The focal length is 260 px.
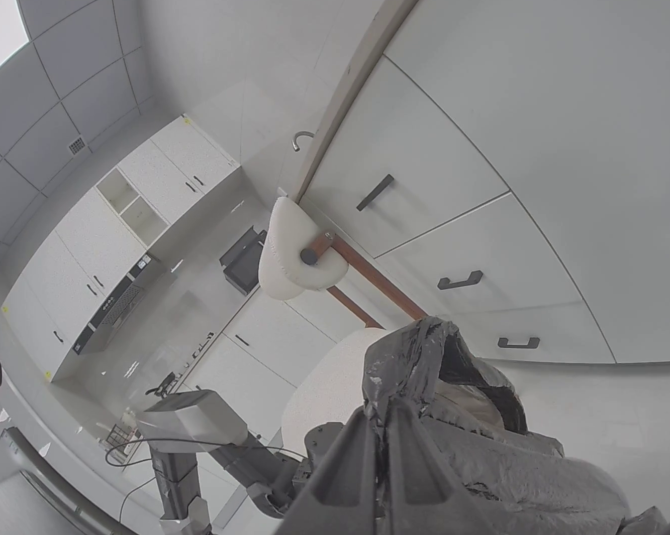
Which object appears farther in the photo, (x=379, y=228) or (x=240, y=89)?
(x=240, y=89)

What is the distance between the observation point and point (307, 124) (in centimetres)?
118.7

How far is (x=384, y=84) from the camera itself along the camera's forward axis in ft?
0.860

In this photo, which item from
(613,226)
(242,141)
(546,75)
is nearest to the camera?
(546,75)

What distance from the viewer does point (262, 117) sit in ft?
4.397

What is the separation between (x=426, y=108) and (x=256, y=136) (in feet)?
5.078

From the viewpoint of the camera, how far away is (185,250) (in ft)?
6.719

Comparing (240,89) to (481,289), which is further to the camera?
(240,89)

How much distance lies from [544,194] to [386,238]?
308 millimetres

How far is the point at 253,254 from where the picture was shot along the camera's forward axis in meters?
1.889

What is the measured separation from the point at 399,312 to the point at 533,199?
22.53 inches

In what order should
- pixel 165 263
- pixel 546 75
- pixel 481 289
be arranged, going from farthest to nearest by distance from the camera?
pixel 165 263 > pixel 481 289 > pixel 546 75

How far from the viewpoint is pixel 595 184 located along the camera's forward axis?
176mm

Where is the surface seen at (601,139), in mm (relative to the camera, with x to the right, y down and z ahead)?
(236, -120, 144)

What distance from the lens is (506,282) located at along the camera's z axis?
1.223 feet

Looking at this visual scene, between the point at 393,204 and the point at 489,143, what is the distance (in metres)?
0.196

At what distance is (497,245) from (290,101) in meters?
1.190

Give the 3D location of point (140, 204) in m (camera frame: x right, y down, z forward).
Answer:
(-1.453, -0.458, 1.709)

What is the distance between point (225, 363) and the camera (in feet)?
4.880

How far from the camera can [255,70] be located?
1082 mm

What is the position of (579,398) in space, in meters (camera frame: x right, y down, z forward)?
(0.558, 0.316, 0.402)

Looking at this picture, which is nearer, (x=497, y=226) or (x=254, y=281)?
(x=497, y=226)

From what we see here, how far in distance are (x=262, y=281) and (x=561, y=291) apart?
2.351 ft
